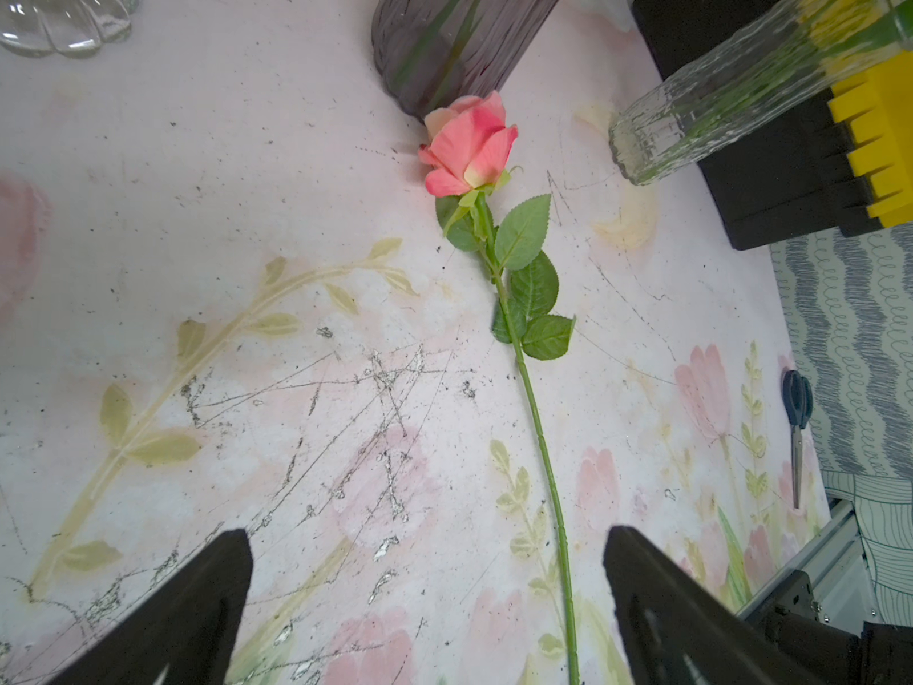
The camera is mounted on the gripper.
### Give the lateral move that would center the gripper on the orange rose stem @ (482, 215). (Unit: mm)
41 millimeters right

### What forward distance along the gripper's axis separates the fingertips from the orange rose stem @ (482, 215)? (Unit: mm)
~229 millimeters

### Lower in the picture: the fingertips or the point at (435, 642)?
the point at (435, 642)

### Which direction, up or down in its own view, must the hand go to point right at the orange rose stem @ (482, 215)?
up

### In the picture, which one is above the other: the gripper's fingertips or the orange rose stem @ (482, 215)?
the orange rose stem @ (482, 215)

